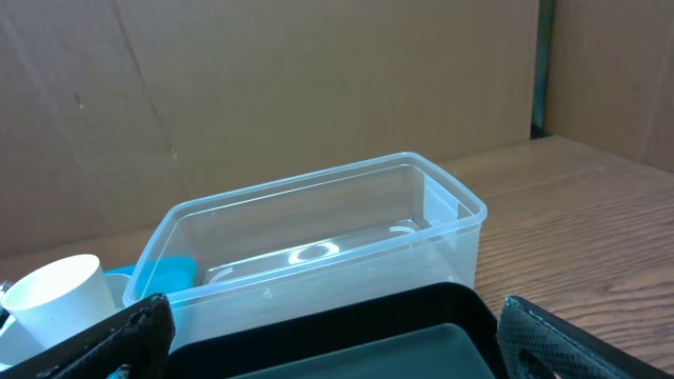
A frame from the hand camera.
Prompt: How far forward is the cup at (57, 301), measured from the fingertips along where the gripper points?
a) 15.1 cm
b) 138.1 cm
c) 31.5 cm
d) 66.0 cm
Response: a)

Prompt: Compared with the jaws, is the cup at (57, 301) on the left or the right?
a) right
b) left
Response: b)

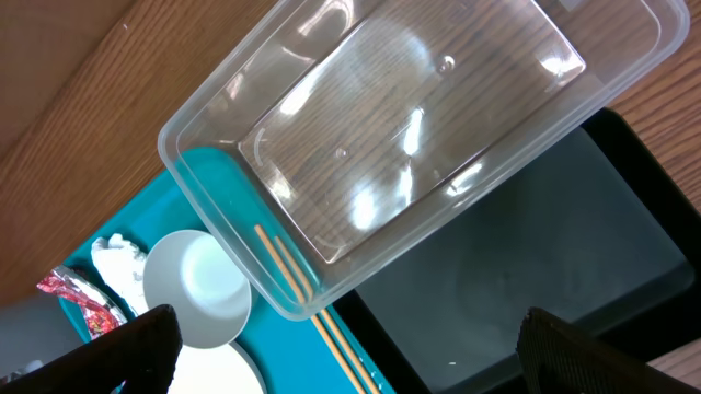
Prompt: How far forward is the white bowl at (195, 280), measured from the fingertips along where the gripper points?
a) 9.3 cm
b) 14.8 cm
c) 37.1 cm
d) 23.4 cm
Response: d)

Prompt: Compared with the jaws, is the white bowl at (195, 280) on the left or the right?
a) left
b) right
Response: a)

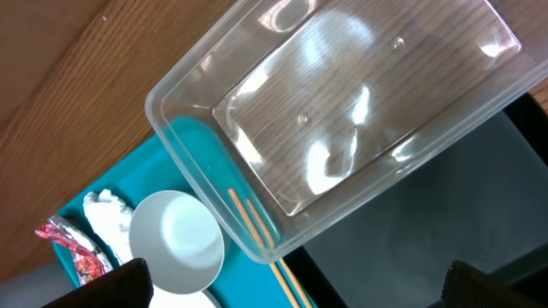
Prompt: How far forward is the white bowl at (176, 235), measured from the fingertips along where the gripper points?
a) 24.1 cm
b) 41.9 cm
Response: a)

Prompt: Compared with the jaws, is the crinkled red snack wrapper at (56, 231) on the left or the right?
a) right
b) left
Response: b)

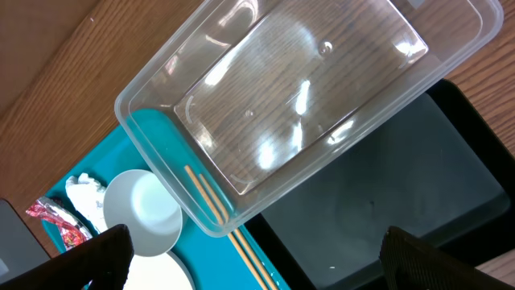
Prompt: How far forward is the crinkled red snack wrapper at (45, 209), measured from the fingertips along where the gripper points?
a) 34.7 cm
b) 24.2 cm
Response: b)

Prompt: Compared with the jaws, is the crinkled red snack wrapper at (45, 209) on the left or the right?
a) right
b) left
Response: b)

